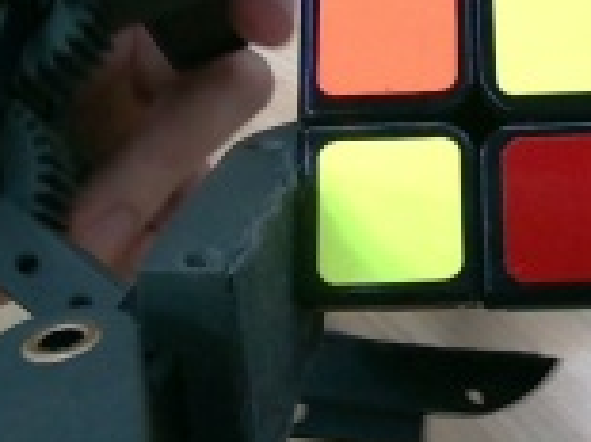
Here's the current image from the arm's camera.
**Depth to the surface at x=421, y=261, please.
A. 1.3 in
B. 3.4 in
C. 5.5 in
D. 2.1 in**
B.

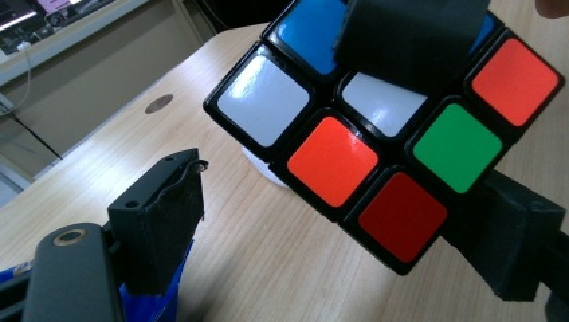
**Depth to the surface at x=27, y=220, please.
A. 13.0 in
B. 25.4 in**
A.

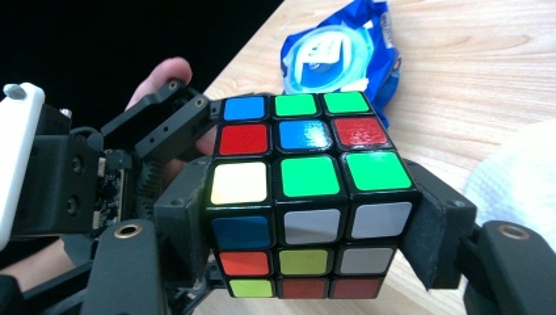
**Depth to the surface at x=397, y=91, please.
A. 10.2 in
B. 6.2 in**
A.

